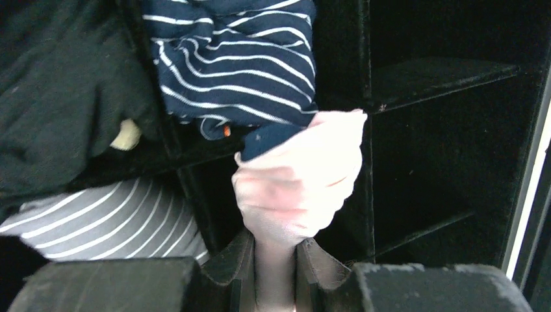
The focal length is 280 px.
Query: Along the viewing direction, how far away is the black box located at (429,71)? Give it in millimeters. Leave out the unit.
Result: 138
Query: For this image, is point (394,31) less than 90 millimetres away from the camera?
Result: no
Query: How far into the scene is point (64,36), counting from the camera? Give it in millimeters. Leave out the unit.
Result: 85
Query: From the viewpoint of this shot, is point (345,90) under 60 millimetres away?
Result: no
